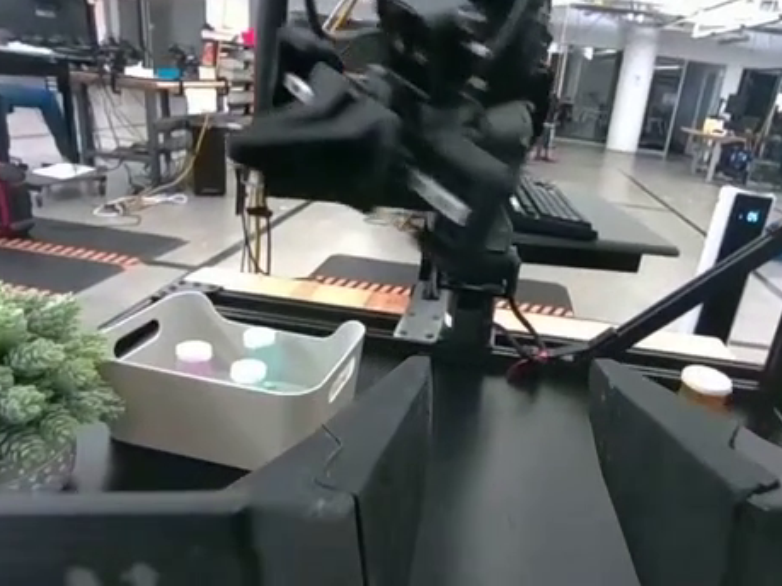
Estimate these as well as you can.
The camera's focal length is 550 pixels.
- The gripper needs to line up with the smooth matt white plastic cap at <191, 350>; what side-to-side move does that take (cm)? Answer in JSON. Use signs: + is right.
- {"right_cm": -23.9}
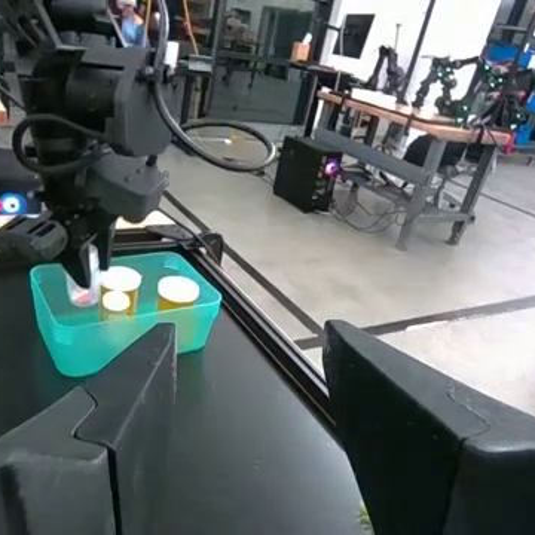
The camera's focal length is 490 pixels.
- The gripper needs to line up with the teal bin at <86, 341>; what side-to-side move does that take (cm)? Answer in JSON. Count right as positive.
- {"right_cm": -13.1}
